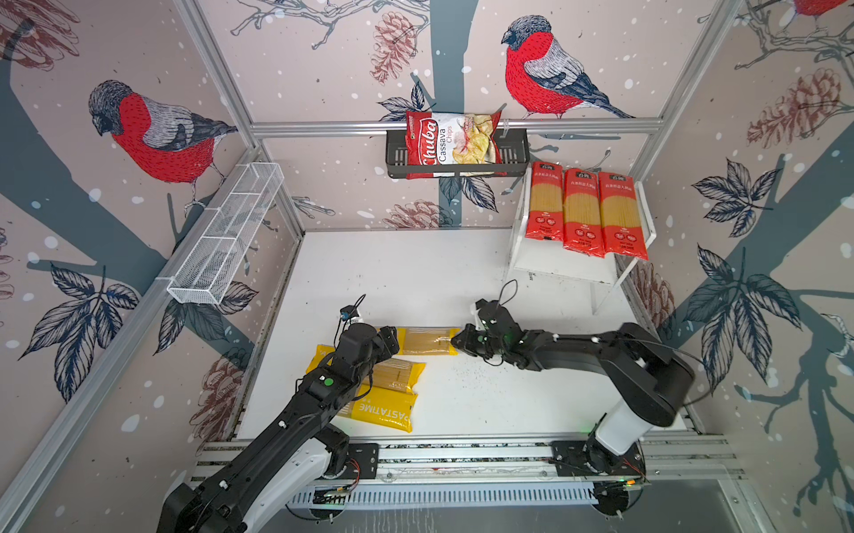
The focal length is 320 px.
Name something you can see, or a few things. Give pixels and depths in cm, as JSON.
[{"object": "white wire mesh basket", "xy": [200, 277], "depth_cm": 70.7}, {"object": "white two-tier shelf", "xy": [605, 273], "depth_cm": 90.1}, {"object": "red cassava chips bag", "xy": [431, 137], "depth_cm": 88.5}]
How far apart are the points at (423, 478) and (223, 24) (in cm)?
115.5
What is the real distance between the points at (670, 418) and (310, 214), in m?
1.183
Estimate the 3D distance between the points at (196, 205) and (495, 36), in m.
0.840
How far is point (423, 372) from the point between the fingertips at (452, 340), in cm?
11.5
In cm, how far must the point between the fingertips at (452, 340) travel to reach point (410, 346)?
11.9
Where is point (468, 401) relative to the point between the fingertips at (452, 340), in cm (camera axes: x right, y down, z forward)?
4.0, 14.3, -5.3
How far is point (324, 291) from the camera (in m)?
1.087
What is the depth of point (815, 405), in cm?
58.6
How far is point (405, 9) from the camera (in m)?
0.762
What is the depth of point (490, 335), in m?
0.734
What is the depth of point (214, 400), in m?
0.808
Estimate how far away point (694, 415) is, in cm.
85.6
